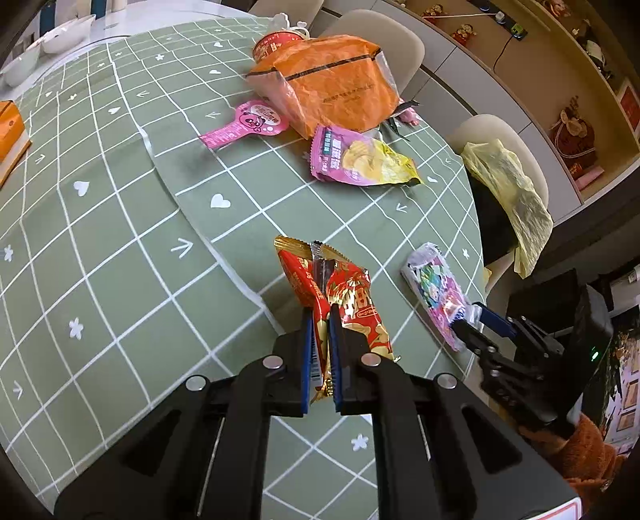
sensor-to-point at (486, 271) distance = 588 mm
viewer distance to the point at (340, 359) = 77 mm
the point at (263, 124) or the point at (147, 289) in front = the point at (147, 289)
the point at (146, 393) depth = 102 mm
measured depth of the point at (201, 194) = 165 mm
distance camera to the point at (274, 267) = 166 mm
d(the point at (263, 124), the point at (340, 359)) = 202 mm
